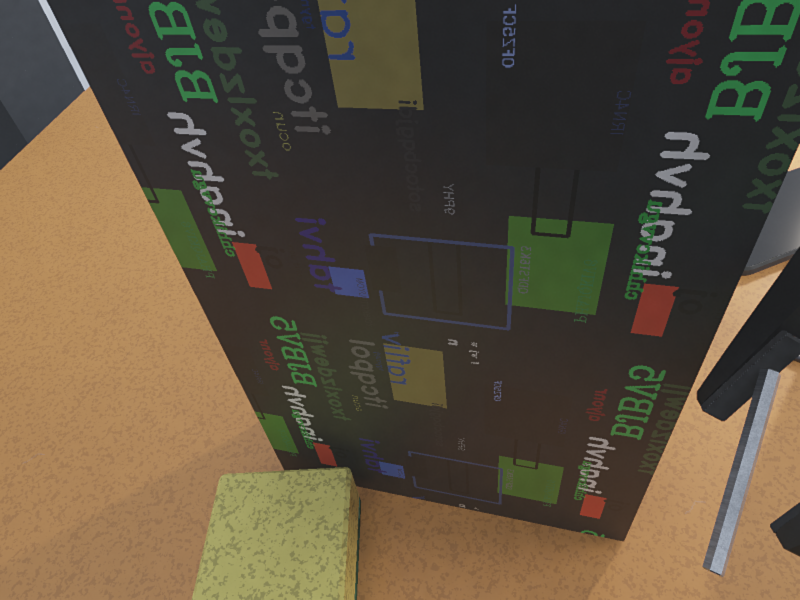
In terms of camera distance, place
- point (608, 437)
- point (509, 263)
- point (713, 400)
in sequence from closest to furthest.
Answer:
point (713, 400), point (509, 263), point (608, 437)

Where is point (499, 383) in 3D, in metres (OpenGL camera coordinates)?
(0.036, -0.031, -0.211)

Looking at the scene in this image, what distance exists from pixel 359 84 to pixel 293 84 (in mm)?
18

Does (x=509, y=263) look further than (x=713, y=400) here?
Yes

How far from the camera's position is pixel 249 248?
0.19 meters

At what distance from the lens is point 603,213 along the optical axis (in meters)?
0.15

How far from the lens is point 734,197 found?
0.14 m

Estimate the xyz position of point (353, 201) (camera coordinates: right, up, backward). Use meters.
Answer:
(-0.013, 0.028, -0.167)

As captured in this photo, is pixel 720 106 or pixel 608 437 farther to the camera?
pixel 608 437

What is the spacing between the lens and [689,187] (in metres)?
0.14

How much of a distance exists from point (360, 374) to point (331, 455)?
0.260 ft

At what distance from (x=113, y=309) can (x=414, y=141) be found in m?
0.36

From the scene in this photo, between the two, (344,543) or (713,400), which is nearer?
(713,400)

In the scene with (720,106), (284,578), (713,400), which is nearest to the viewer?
(720,106)

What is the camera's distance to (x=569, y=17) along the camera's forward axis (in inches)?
4.60

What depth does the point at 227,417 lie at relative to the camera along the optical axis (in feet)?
1.15

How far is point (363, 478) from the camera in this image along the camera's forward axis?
11.82 inches

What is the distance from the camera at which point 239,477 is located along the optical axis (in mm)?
282

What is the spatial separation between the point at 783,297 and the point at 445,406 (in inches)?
4.97

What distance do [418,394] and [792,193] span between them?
0.36 meters

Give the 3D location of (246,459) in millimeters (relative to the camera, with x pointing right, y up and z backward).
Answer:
(-87, -91, -329)

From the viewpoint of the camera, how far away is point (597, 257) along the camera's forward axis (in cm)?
15.9

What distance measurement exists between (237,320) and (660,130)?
0.531 ft
